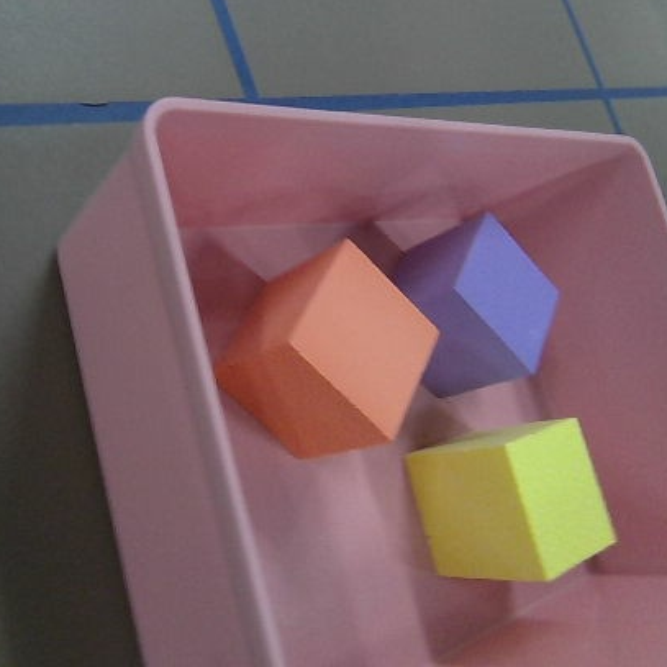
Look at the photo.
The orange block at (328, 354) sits 30 centimeters from the camera.
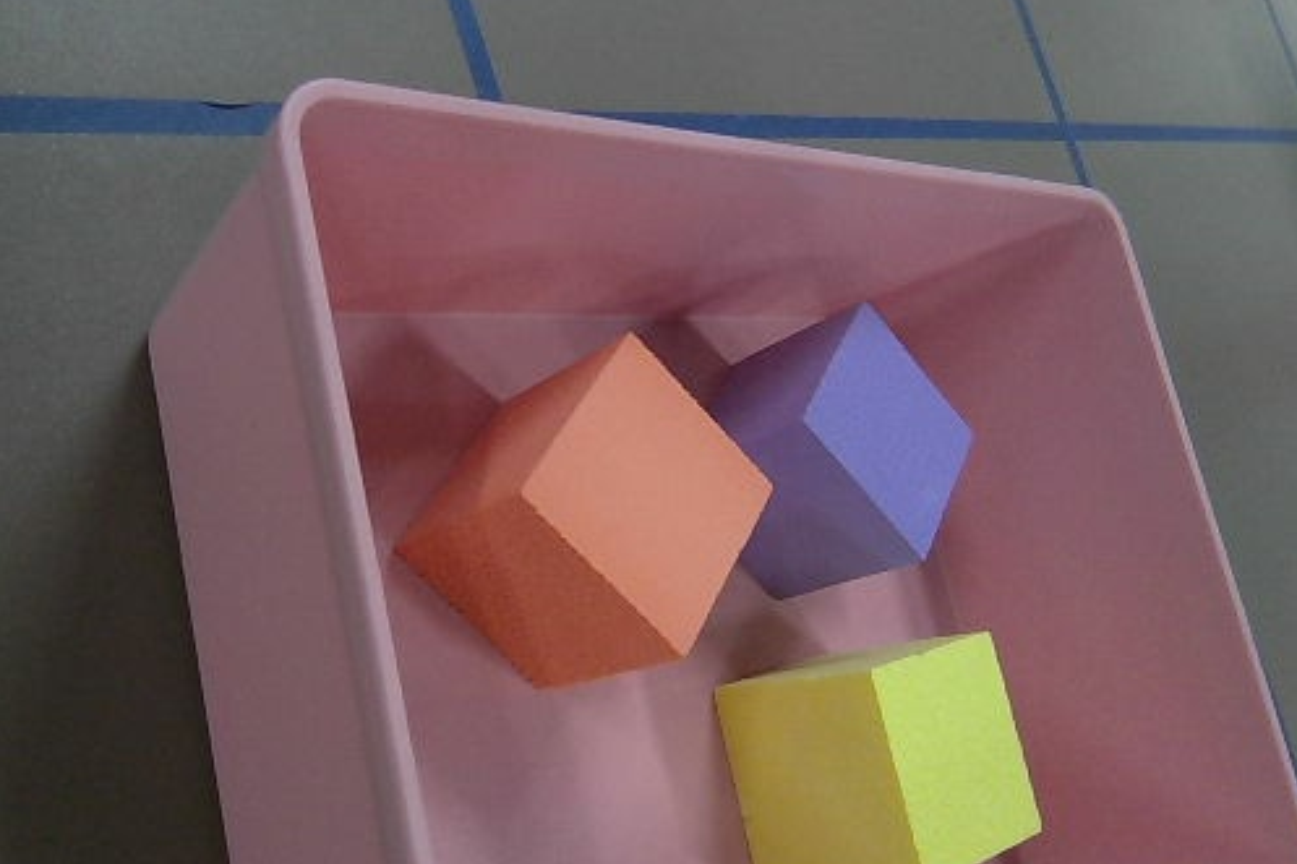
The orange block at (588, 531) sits 29 centimeters from the camera.
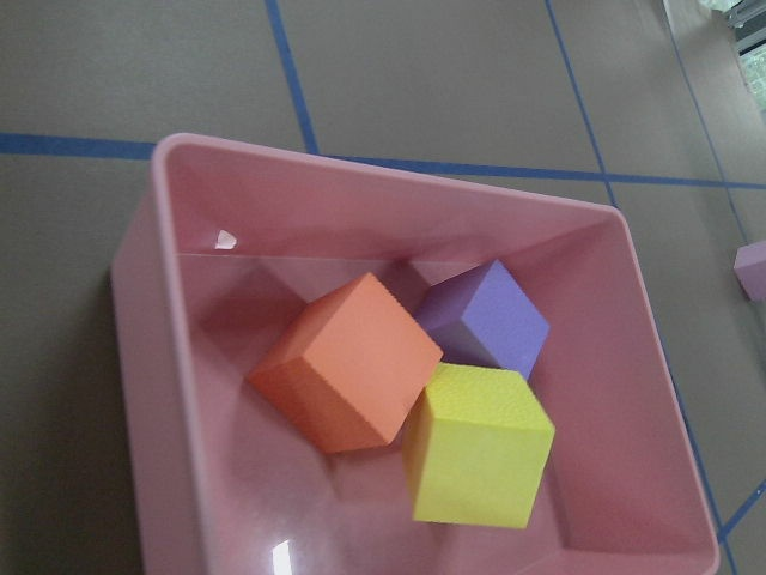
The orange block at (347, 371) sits 26 centimeters from the camera.
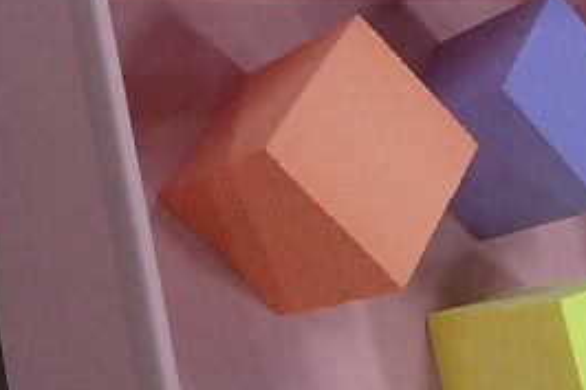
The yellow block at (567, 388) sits 34 centimeters from the camera.
